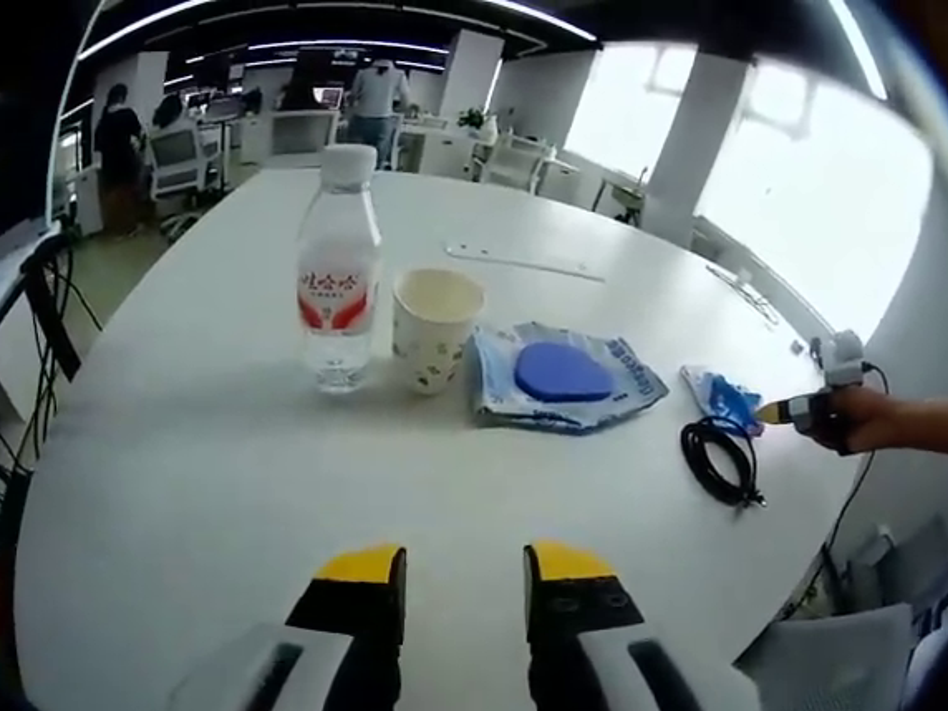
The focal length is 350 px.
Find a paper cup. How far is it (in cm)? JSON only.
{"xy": [440, 302], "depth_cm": 26.8}
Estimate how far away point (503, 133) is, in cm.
246.2
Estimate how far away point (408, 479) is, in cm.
22.1
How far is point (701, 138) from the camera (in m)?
1.853
